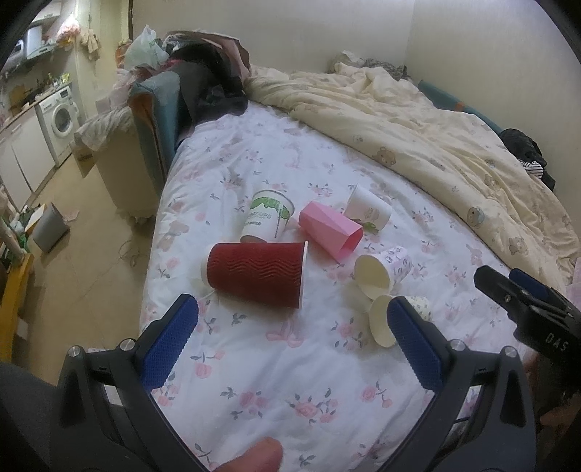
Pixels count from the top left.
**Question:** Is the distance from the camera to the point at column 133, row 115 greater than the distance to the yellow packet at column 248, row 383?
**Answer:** The camera can't see the yellow packet from here.

**Question:** At which pixel can you see a red ripple-wall cup, and how far away, in m?
**Answer:** column 256, row 274, 0.25 metres

